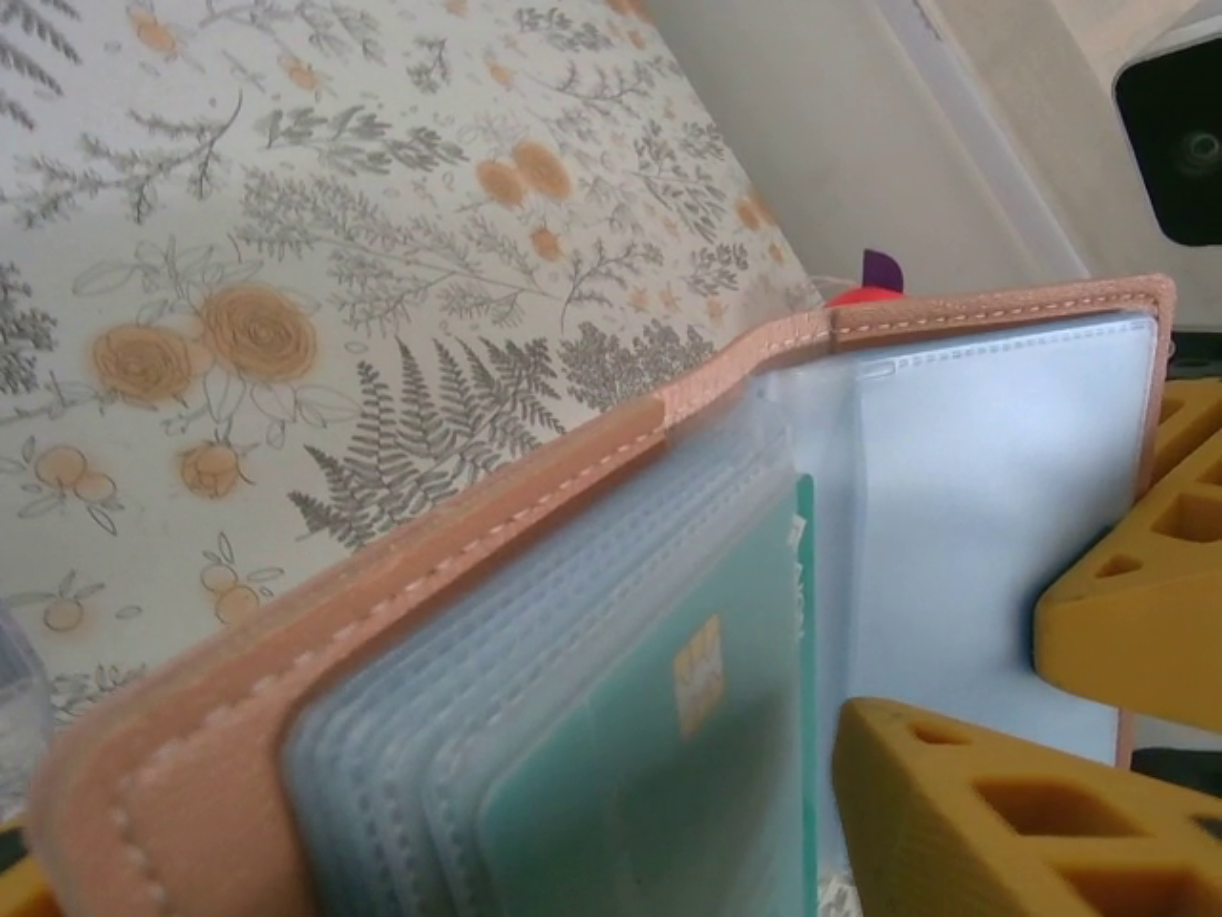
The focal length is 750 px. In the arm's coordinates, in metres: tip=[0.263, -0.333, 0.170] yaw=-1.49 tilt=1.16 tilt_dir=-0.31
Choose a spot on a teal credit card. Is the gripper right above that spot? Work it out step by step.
Teal credit card: pixel (631, 765)
Going straight down, the gripper lands at: (618, 738)
Error right in the picture: about -0.016 m
Error up in the picture: about -0.008 m
Picture right, in the arm's axes = (cos(yaw), sin(yaw)) = (cos(-1.49), sin(-1.49)) = (0.081, -0.997)
Picture up, in the arm's axes = (-sin(yaw), cos(yaw)) = (0.997, 0.081)
Move = error right * picture right + error up * picture up = -0.016 * (0.081, -0.997) + (-0.008) * (0.997, 0.081) = (-0.009, 0.015) m
Goal = tip + move = (0.263, -0.333) + (-0.009, 0.015) = (0.254, -0.318) m
Length of the move = sqrt((-0.009)^2 + 0.015^2) = 0.017 m
Lined up (within 0.02 m)? 0.017 < 0.02, so yes
